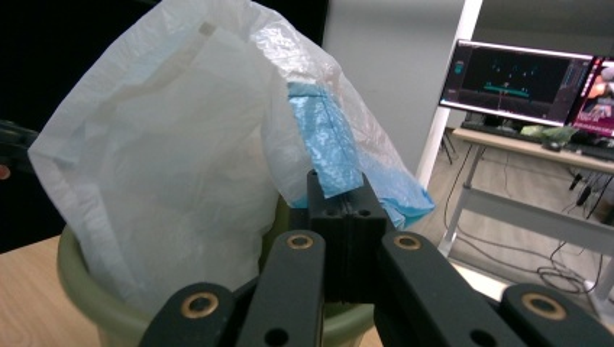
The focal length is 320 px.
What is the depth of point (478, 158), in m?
1.77
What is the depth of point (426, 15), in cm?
162.1
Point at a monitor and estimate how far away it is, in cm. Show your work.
Location: (519, 83)
Edges: (511, 117), (520, 49)
Apparent span = √((520 - 511)² + (117 - 49)²) = 69 px
Real span ≈ 34.1 cm
Depth = focal length · real span / apparent span = 320 · 34.1 / 69 = 158.1 cm
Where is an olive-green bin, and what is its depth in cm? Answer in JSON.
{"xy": [120, 321], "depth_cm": 12.9}
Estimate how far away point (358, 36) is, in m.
1.80
